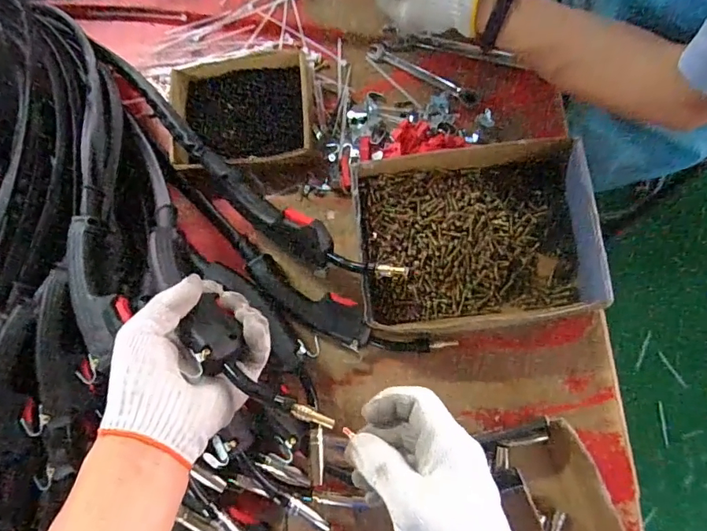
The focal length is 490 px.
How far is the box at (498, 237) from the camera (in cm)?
53.6
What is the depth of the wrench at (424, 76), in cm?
61.3
